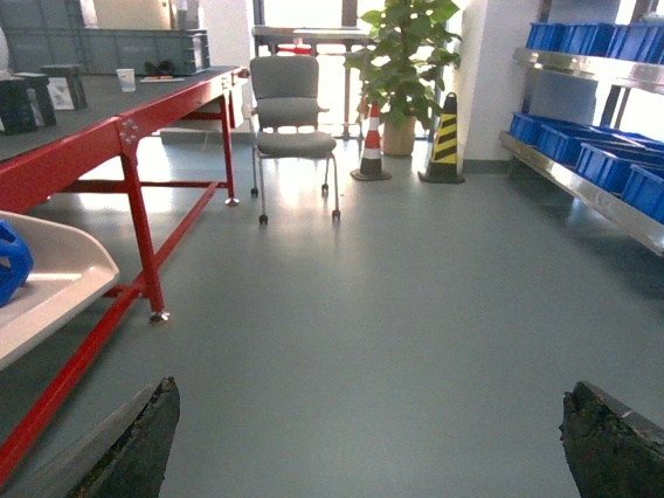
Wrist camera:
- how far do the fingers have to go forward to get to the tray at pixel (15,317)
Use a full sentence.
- The remaining forward travel before the fingers are even with the tray at pixel (15,317) is 0.152 meters.
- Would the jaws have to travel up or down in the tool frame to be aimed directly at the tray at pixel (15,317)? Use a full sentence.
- To aim directly at the tray at pixel (15,317), the end effector must shift, in its own frame, down.
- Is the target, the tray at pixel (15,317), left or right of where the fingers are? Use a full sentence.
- With the gripper as reference, the tray at pixel (15,317) sits to the left.
